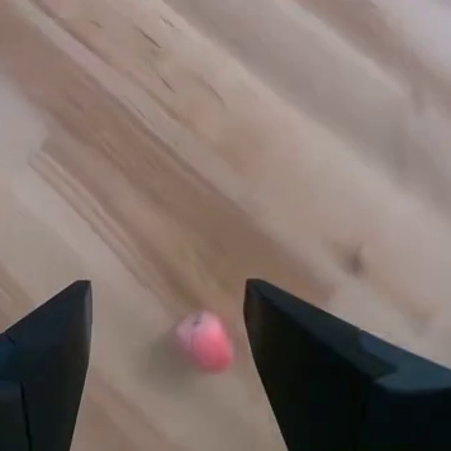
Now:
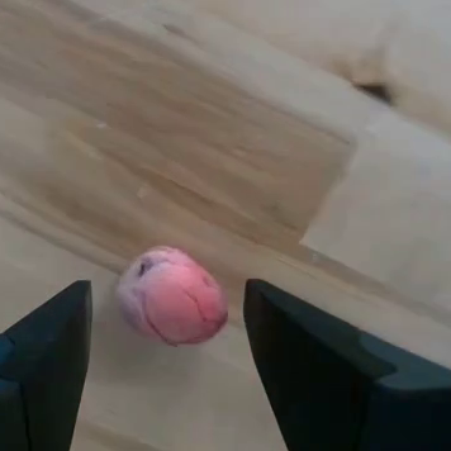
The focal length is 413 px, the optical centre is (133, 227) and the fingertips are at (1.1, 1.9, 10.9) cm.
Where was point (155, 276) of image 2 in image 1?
[204, 327]
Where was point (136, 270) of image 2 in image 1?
[191, 320]
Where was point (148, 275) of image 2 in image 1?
[201, 325]
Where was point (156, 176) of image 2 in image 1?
[222, 279]
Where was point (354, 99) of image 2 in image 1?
[335, 268]
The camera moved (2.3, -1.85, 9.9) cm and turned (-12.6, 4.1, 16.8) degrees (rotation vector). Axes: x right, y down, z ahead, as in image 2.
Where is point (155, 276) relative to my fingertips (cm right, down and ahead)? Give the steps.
Match in image 1: (204, 327)
Lens distortion: small
Without the rotation = (204, 327) rotated by (12.6, -4.1, -16.8) degrees = (185, 215)
Disparity in y = 215 - 276 = -61 px
Pixels from centre = 215 - 227 = -12 px
Depth = (focal length * move down - pixels from centre * move ahead) / disparity = (413 * (-1.85) - (-12) * 9.9) / (-61) = (-764.05 - (-118.8)) / (-61) = -645.25 / (-61) = 10.6 cm
Right of the camera = (x - centre x) * depth / focal length = (155 - 133) * 10.6 / 413 = 0.6 cm
Down from the camera = (y - centre y) * depth / focal length = (276 - 227) * 10.6 / 413 = 1.3 cm
Offset = (right, down, depth) - fingertips = (0.6, 1.3, 10.6) - (1.1, 1.9, 10.9) = (-0.5, -0.6, -0.3) cm
Between the fingers? yes
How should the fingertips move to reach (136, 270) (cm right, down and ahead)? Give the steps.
Match in image 1: (191, 320)
Lens distortion: small
Without the rotation = (191, 320) rotated by (12.6, -4.1, -16.8) degrees = (171, 213)
Disparity in y = 213 - 270 = -57 px
Pixels from centre = 213 - 227 = -14 px
Depth = (focal length * move down - pixels from centre * move ahead) / disparity = (413 * (-1.85) - (-14) * 9.9) / (-57) = (-764.05 - (-138.6)) / (-57) = -625.45 / (-57) = 11.0 cm
Right of the camera = (x - centre x) * depth / focal length = (136 - 133) * 11.0 / 413 = 0.1 cm
Down from the camera = (y - centre y) * depth / focal length = (270 - 227) * 11.0 / 413 = 1.1 cm
Offset = (right, down, depth) - fingertips = (0.1, 1.1, 11.0) - (1.1, 1.9, 10.9) = (-1.0, -0.8, 0.1) cm
Between the fingers? yes
